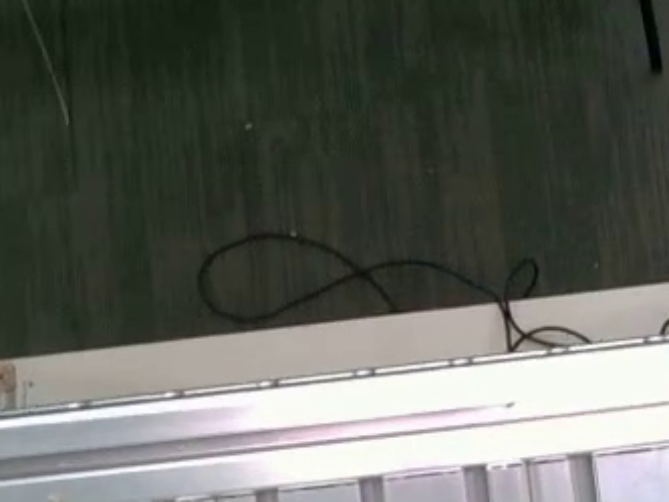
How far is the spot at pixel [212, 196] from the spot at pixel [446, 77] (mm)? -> 352 millimetres
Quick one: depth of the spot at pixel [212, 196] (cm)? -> 109.2 centimetres
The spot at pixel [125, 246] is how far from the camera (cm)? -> 110.3 centimetres
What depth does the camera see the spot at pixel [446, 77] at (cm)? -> 106.1 centimetres
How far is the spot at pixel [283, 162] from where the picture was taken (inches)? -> 42.6 inches
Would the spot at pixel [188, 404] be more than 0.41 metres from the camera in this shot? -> No
